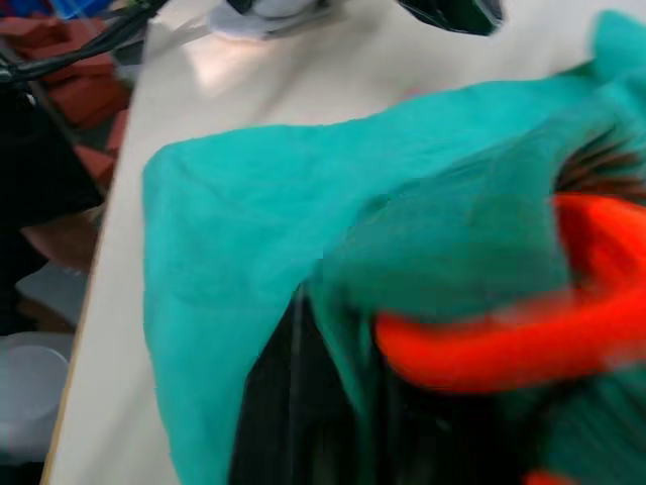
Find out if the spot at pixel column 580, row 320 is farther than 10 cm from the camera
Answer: no
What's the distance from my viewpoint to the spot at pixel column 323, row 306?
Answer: About 7.0 cm from the camera.
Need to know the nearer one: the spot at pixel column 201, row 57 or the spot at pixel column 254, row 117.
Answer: That would be the spot at pixel column 254, row 117.
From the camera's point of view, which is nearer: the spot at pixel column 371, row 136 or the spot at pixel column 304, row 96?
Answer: The spot at pixel column 371, row 136, it seems.
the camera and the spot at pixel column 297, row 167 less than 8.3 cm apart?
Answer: no
